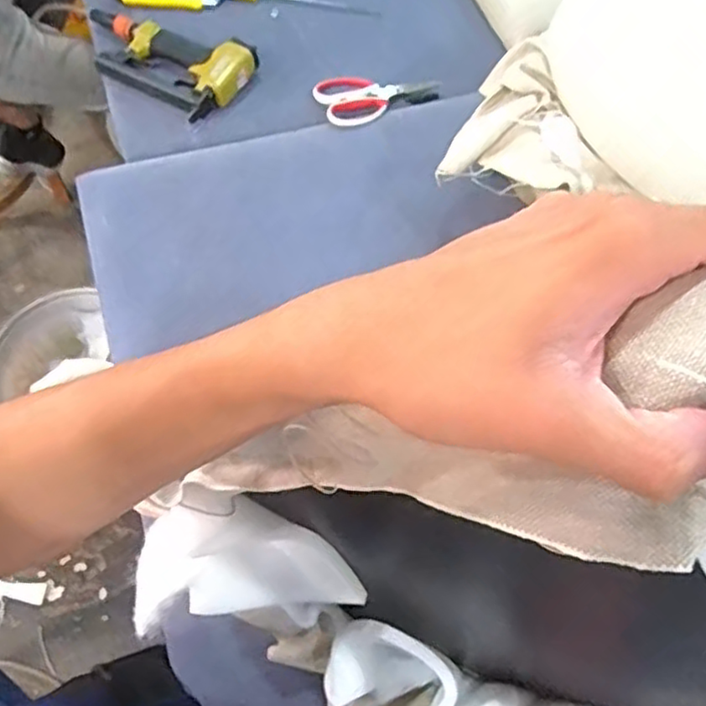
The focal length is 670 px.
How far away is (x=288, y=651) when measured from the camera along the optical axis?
1.963ft

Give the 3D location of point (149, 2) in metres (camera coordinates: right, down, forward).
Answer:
(-0.301, -0.519, 0.990)

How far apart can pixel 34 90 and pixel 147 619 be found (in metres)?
1.11

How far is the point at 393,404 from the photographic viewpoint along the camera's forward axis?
198mm

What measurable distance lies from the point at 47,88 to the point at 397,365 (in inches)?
49.53

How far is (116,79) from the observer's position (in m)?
0.93

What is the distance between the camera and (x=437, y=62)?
98.8cm

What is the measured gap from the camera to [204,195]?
0.87 m

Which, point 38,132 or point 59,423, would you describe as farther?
point 38,132

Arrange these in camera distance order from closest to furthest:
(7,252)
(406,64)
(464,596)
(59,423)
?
(59,423) → (464,596) → (406,64) → (7,252)

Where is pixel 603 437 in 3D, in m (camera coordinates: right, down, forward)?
(0.062, 0.021, 0.166)

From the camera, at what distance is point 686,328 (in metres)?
0.18

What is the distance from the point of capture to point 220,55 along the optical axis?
911mm

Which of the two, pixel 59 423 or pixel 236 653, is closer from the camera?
pixel 59 423

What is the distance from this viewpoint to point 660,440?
161 millimetres

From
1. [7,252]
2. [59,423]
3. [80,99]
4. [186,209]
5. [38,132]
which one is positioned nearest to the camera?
[59,423]

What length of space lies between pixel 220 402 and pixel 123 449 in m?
0.05

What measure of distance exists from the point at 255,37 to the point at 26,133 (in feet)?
2.33

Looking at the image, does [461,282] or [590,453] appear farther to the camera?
[461,282]

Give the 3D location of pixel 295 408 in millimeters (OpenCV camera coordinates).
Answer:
(-19, 19, 225)

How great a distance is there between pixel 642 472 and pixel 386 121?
84.1 centimetres

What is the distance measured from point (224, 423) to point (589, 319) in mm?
127

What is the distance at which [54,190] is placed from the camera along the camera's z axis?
1714 mm
